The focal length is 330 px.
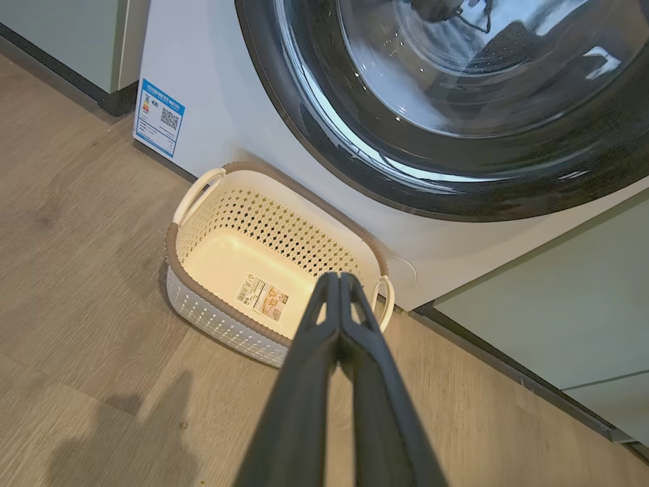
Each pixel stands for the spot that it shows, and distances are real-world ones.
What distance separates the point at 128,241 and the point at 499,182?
519mm

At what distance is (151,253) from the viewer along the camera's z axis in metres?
0.51

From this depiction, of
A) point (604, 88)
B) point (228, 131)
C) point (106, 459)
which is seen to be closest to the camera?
point (604, 88)

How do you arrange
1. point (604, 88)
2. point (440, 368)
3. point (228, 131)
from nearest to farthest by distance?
point (604, 88) → point (228, 131) → point (440, 368)

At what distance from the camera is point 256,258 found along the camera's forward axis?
58.5cm

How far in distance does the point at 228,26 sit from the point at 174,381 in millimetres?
443

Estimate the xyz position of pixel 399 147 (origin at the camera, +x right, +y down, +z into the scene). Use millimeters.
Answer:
(92, -117, 400)

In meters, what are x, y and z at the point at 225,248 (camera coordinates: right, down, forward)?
(-0.167, 0.009, 0.567)

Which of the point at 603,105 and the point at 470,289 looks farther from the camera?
the point at 470,289

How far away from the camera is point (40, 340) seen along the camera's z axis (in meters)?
0.40

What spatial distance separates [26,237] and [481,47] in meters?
0.60

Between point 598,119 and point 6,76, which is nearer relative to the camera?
point 598,119

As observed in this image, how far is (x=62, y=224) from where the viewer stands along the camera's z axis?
475mm

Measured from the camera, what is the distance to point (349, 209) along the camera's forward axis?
52.2 cm

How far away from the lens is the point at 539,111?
33.0 centimetres

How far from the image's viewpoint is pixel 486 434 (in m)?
0.67

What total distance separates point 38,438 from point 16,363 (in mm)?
87

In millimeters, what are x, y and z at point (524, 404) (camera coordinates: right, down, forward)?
(486, 393, 777)

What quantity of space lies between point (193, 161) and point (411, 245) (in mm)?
388

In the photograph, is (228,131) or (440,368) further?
(440,368)

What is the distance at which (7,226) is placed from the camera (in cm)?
44.4

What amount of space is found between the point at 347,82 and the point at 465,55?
0.423 ft

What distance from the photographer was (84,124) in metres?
0.57
